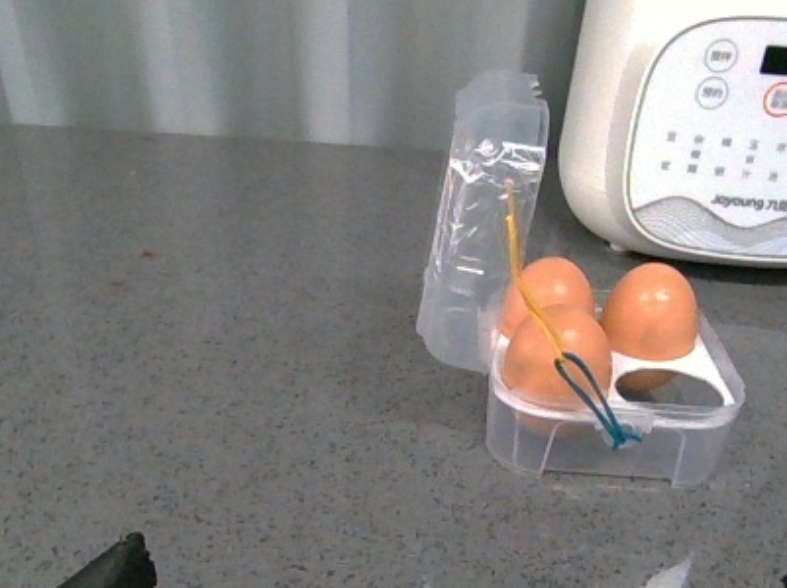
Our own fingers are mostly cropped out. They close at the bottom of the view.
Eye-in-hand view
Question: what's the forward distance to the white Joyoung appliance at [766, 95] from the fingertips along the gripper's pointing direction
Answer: 37.1 cm.

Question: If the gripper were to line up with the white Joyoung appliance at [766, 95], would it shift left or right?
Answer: Right.

